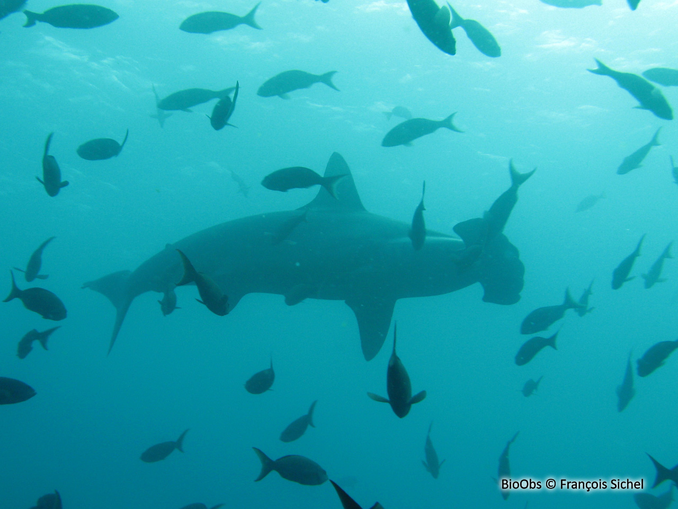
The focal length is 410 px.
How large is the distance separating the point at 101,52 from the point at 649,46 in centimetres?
2488

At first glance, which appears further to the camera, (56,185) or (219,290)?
(56,185)

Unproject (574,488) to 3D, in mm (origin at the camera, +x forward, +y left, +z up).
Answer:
(7949, -4625, -4573)

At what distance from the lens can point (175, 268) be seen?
6172 mm

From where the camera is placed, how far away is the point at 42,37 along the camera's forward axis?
60.2 feet

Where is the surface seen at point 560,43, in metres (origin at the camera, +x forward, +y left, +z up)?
(18.19, -9.94, 9.44)

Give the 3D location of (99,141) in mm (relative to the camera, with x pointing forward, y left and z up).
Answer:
(5531, 3262, 1542)

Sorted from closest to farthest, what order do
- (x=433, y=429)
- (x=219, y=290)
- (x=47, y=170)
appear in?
(x=219, y=290)
(x=47, y=170)
(x=433, y=429)

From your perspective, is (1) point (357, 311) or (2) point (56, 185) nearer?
(2) point (56, 185)

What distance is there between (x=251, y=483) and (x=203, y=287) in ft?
132

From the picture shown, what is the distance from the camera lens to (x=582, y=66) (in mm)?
19125

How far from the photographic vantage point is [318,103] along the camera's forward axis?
21.8 m

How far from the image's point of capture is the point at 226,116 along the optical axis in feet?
14.5

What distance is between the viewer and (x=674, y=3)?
16.3 meters

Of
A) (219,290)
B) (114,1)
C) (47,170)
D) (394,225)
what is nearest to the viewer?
(219,290)

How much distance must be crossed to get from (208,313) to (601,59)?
4023 cm

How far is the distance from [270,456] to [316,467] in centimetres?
3865

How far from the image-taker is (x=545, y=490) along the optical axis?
39688 mm

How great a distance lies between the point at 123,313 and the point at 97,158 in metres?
2.86

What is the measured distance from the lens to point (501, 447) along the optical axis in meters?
52.8

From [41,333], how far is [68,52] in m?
19.0

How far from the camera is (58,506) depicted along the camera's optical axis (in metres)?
5.74

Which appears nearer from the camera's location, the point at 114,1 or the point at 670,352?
the point at 670,352
